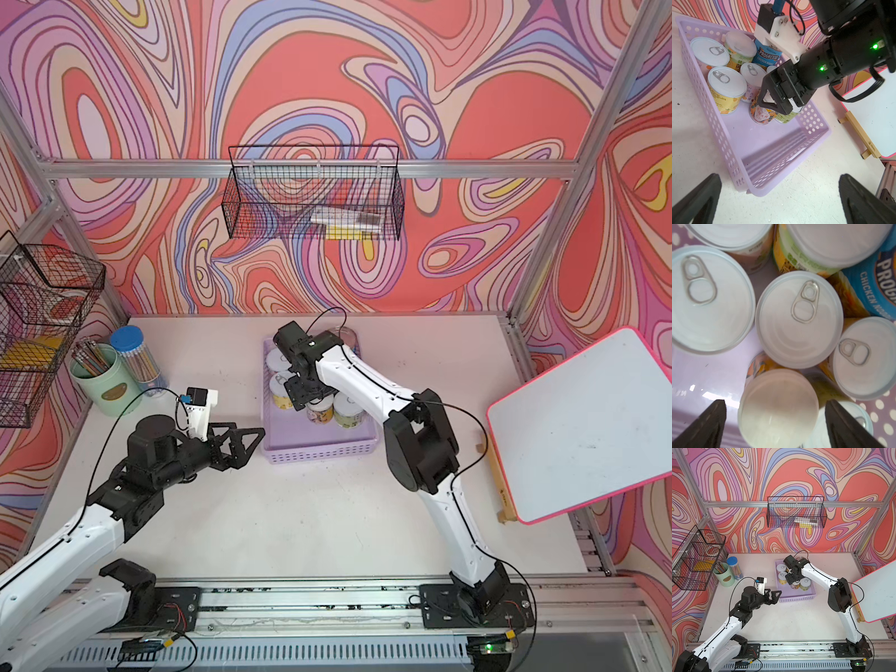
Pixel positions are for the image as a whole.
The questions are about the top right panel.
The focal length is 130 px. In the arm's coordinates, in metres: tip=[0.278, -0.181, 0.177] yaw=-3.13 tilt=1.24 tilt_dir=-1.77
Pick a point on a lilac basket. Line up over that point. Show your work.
Lilac basket: pixel (764, 147)
Going straight down, the gripper lands at: (726, 203)
Offset right in the picture ≈ 0.059 m
Offset up in the picture ≈ 0.101 m
Picture right, in the arm's axes = (cos(yaw), sin(yaw)) = (cos(-3.13), sin(-3.13)) = (-1.000, -0.012)
Picture up, in the arm's axes = (-sin(yaw), cos(yaw)) = (0.012, -1.000)
Move = offset right × picture right + offset up × picture up = 0.059 × (-1.000, -0.012) + 0.101 × (0.012, -1.000) = (-0.058, -0.102) m
Goal = tip + move = (0.278, -0.181) + (-0.058, -0.102) = (0.220, -0.283) m
Length of the move = √((-0.058)² + (-0.102)²) = 0.117 m
Already lined up (within 0.02 m)? 0.117 ≥ 0.02, so no
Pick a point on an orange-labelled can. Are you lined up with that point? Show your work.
Orange-labelled can: pixel (762, 116)
Going straight down, the gripper lands at: (726, 203)
Offset right in the picture ≈ 0.032 m
Offset up in the picture ≈ 0.154 m
Picture right, in the arm's axes = (cos(yaw), sin(yaw)) = (cos(-3.13), sin(-3.13)) = (-1.000, -0.012)
Picture up, in the arm's axes = (-sin(yaw), cos(yaw)) = (0.012, -1.000)
Move = offset right × picture right + offset up × picture up = 0.032 × (-1.000, -0.012) + 0.154 × (0.012, -1.000) = (-0.030, -0.154) m
Goal = tip + move = (0.278, -0.181) + (-0.030, -0.154) = (0.248, -0.335) m
Length of the move = √((-0.030)² + (-0.154)²) = 0.157 m
Lined up (within 0.02 m)? 0.157 ≥ 0.02, so no
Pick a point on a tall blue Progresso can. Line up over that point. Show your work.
Tall blue Progresso can: pixel (767, 54)
Going straight down, the gripper lands at: (726, 203)
Offset right in the picture ≈ 0.003 m
Offset up in the picture ≈ 0.293 m
Picture right, in the arm's axes = (cos(yaw), sin(yaw)) = (cos(-3.13), sin(-3.13)) = (-1.000, -0.012)
Picture up, in the arm's axes = (-sin(yaw), cos(yaw)) = (0.012, -1.000)
Move = offset right × picture right + offset up × picture up = 0.003 × (-1.000, -0.012) + 0.293 × (0.012, -1.000) = (0.001, -0.293) m
Goal = tip + move = (0.278, -0.181) + (0.001, -0.293) = (0.279, -0.474) m
Length of the move = √(0.001² + (-0.293)²) = 0.293 m
Already lined up (within 0.02 m)? 0.293 ≥ 0.02, so no
